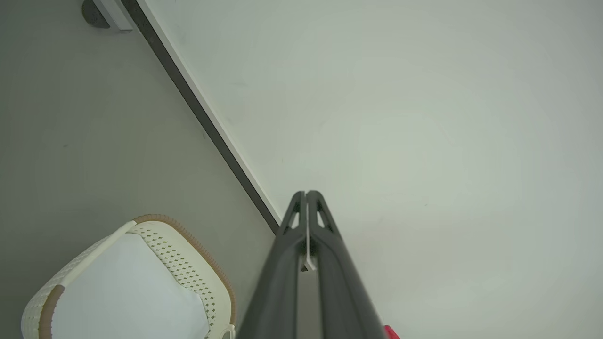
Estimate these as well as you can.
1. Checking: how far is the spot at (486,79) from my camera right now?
56.5 cm
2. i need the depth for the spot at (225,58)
64.1 cm
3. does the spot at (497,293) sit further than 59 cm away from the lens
yes
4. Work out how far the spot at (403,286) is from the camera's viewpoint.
102.8 cm
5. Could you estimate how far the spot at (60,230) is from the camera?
36.9 cm
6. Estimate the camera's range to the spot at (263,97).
68.3 cm
